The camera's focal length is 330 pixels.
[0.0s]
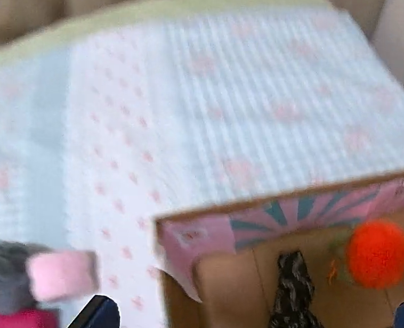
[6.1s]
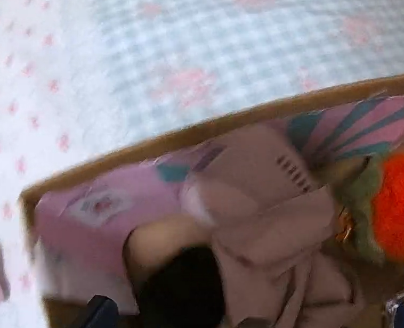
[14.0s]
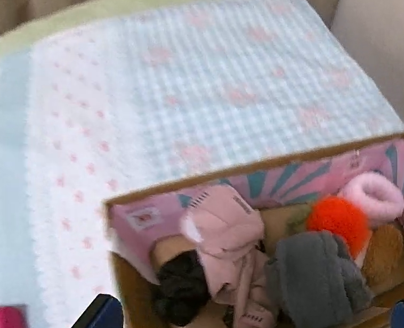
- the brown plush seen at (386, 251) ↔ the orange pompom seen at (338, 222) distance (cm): 7.6
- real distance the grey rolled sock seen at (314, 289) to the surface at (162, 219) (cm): 14.6
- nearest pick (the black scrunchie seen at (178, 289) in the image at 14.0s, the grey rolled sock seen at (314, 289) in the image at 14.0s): grey rolled sock
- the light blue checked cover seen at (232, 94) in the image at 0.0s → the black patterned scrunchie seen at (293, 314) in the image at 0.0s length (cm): 32.3
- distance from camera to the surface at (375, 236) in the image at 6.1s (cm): 18.1
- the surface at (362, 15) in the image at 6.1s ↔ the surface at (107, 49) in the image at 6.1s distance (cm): 27.0
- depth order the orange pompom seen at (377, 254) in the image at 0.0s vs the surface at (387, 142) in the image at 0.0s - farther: surface at (387, 142) in the image at 0.0s
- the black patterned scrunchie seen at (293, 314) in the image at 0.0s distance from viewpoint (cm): 26.5
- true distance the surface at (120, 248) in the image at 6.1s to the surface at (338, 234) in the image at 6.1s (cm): 14.9
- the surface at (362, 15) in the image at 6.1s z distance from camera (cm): 30.4
